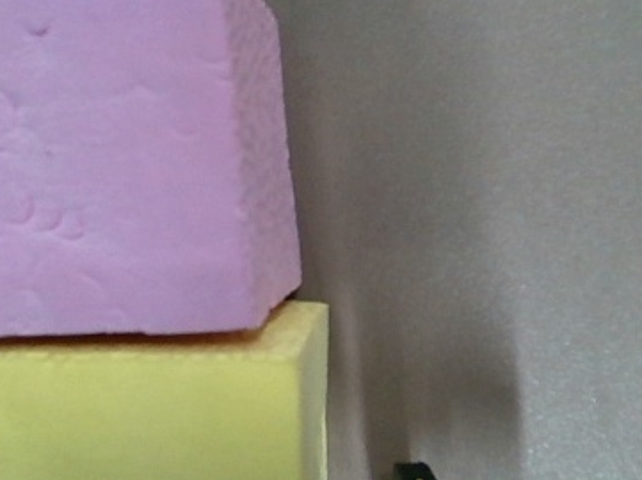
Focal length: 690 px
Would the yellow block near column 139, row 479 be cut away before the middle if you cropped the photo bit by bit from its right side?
no
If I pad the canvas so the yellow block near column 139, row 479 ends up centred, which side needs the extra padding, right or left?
left
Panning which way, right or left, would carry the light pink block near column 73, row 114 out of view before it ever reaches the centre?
right
